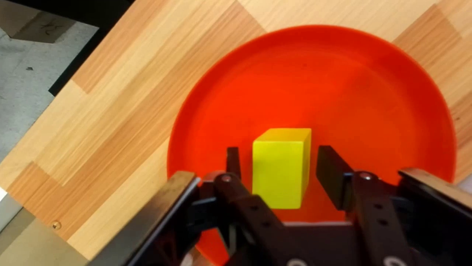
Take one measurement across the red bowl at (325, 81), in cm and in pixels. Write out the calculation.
True span ≈ 17.2 cm
Edges: (176, 117), (454, 130)
Span in pixels = √((454 - 176)² + (130 - 117)²) = 278 px
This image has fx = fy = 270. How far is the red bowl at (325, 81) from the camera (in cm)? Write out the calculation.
Depth = focal length × true span / span in pixels = 270 × 17.2 / 278 = 16.7 cm
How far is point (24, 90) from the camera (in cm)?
77.4
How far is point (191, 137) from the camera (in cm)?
19.0
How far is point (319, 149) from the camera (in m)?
0.168
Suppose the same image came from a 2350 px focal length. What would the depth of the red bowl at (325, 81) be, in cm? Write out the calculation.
Depth = focal length × true span / span in pixels = 2350 × 17.2 / 278 = 145.4 cm
